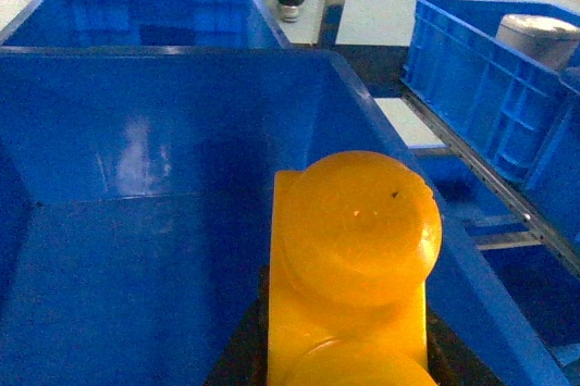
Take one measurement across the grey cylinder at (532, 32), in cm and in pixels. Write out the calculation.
True size ≈ 14.1 cm
Opposite edges: (502, 17), (573, 53)
Size in pixels = √((573 − 502)² + (53 − 17)²) = 80 px
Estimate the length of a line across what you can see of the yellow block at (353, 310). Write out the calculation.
True size ≈ 2.7 cm
Opposite edges: (269, 310), (424, 310)
Size in pixels = 424 − 269 = 155 px
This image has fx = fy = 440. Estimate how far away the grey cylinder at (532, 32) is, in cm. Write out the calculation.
Distance from the camera = focal length × true size / size in pixels = 440 × 14.1 / 80 = 77.5 cm
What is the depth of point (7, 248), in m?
0.41
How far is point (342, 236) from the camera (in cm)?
6.8
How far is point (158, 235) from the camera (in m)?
0.47
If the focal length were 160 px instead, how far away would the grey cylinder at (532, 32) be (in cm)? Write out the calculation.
Distance from the camera = focal length × true size / size in pixels = 160 × 14.1 / 80 = 28.2 cm
